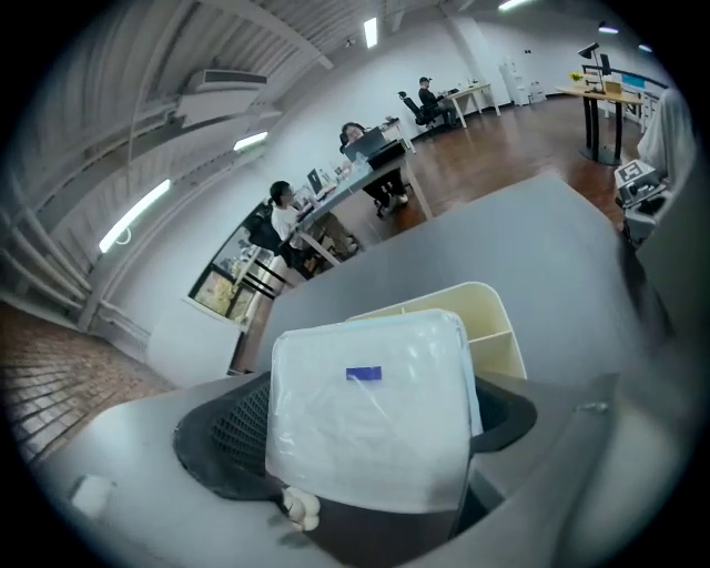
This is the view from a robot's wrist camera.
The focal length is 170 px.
From where the camera stands, is the spot at column 449, row 272 or the tissue pack at column 372, row 401 closer?
The tissue pack at column 372, row 401
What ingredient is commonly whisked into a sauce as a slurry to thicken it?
Cornstarch
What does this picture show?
A wide fisheye view of an office with people working at desks, and a white plastic-wrapped pack close to the camera near a cream divided container.
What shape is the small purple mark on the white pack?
It is a rectangle.
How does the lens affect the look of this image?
The fisheye lens bends straight lines and leaves the corners dark.
